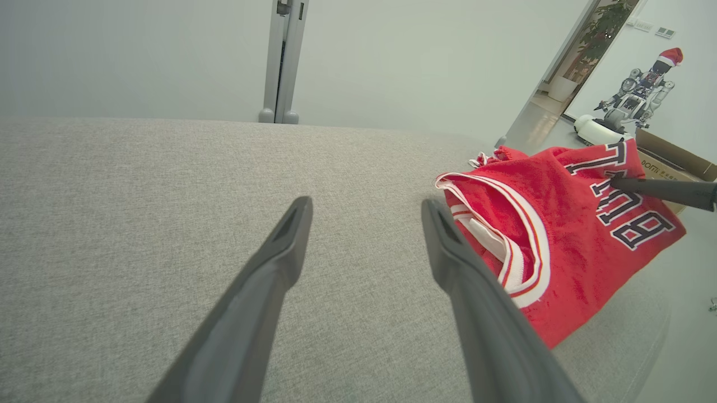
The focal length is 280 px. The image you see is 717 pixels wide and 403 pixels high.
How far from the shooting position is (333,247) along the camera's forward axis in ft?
0.77

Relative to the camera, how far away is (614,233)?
0.25 meters

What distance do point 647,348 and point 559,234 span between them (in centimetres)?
19.0

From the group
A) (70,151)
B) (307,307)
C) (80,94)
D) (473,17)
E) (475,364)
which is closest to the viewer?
(475,364)

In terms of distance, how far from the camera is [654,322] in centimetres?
31.7

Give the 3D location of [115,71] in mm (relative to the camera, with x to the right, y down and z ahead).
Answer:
(-494, -245, 529)

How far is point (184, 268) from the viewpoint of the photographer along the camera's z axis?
0.602ft

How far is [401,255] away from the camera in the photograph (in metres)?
0.25

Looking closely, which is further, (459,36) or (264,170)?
(459,36)

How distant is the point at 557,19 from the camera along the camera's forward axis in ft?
3.00

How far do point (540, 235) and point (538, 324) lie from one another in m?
0.08

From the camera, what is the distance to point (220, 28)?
0.56 metres

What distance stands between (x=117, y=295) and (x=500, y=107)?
123.6 centimetres

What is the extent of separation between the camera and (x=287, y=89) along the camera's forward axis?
0.72 m

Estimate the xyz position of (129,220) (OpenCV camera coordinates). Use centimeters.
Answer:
(-17.3, 2.1, 19.9)

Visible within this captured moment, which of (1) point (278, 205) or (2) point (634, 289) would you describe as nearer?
(1) point (278, 205)

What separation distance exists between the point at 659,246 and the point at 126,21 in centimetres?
85.3

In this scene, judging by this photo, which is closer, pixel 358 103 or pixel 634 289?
pixel 634 289

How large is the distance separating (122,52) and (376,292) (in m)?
0.67

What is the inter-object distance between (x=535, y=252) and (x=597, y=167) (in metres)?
0.12

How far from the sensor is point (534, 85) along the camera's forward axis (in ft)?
3.50

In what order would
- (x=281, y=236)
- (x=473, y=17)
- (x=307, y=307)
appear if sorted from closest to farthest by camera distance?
1. (x=281, y=236)
2. (x=307, y=307)
3. (x=473, y=17)

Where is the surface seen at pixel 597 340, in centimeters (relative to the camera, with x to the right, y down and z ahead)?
(24.1, 15.0, 26.2)
